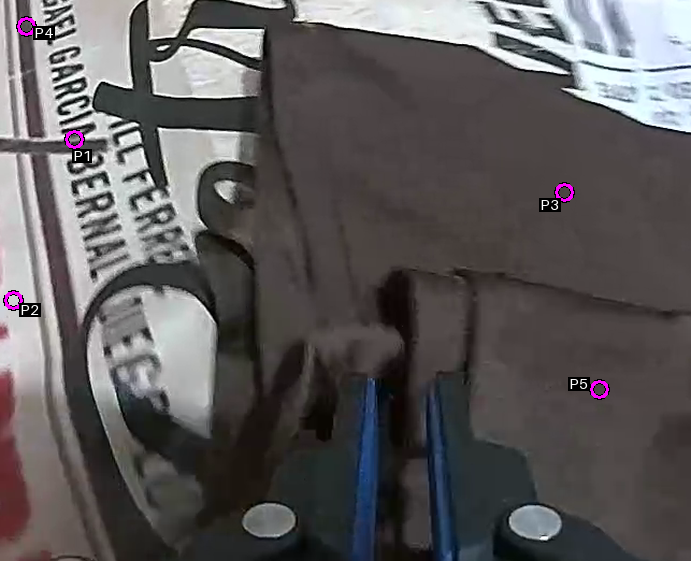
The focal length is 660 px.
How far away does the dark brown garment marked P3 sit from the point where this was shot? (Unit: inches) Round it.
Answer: 7 inches
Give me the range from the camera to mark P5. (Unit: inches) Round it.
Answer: 5 inches
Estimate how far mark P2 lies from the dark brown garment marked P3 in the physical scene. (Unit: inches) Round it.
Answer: 6 inches
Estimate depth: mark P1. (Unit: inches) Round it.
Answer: 8 inches
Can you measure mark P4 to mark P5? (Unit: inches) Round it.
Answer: 10 inches
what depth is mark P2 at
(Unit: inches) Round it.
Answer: 7 inches
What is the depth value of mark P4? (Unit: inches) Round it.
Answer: 9 inches
